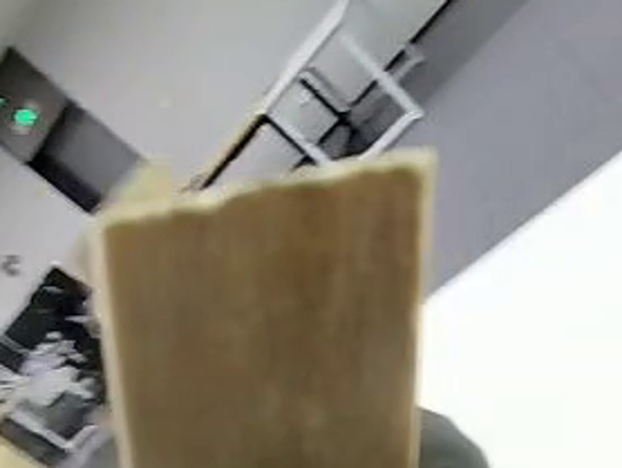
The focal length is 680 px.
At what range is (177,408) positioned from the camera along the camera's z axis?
0.179 ft

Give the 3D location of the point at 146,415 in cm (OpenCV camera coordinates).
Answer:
(-1.4, 1.5, 5.4)

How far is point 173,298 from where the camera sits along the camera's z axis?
5.4 cm

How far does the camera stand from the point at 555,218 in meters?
0.499

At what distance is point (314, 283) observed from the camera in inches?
2.15

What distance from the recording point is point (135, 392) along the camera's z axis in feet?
0.178

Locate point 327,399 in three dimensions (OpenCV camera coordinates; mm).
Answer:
(1, 14, 55)

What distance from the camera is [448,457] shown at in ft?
0.234

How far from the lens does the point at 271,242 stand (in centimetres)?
5.5

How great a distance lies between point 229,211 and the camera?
55 millimetres

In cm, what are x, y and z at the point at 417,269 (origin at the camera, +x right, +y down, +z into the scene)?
(0.9, 0.3, 5.6)

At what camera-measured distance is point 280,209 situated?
0.180ft
